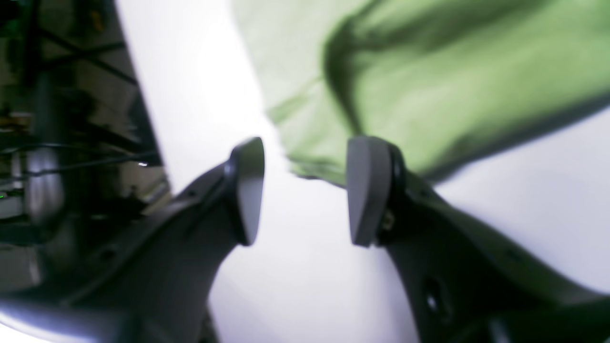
[request] Quick check: how far is the point at 228,297 from the point at 475,206? Report lengths in cm. Tell me briefly.
[reply] Roughly 28.6 cm.
[request] Which would the camera see as farther away: the point at 475,206 or the point at 326,323? Tell me briefly.
[reply] Looks like the point at 326,323.
[request] please estimate depth for the point at 442,110
Report lengths in cm. Tell me briefly.
[reply] 14.2 cm from the camera.
[request] Between the point at 413,92 and the point at 589,218, what's the distance? Report lengths in cm. Tell me briefly.
[reply] Looks like 10.0 cm.
[request] Checking: how far is the point at 228,297 from my camera right now? Report lengths in cm. Tell me briefly.
[reply] Around 31.0 cm.
[request] Estimate the true distance between the point at 326,323 and the point at 504,89. Report lengths in cm. Answer in a sentence.
[reply] That's roughly 20.6 cm.
[request] checking depth order, the point at 504,89 or the point at 413,92 nearer the camera? Answer in a sentence.
[reply] It's the point at 504,89.
[request] Camera distance of the point at 589,218? Report lengths in cm. Answer in a sentence.
[reply] It's about 11.1 cm away.
